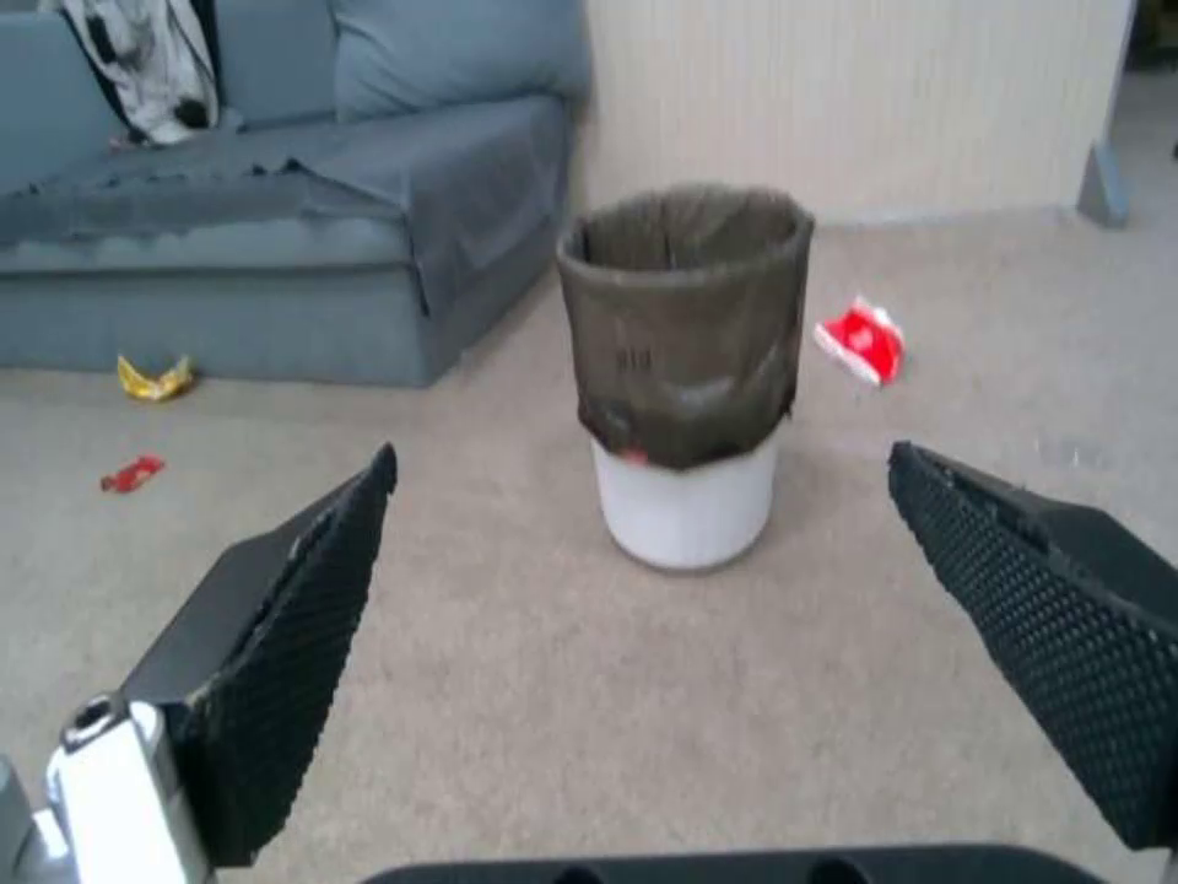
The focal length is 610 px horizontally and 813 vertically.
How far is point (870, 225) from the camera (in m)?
1.512
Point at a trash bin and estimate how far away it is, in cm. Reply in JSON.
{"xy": [685, 278], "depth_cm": 54.2}
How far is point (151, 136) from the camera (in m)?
1.657
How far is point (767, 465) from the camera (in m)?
0.650
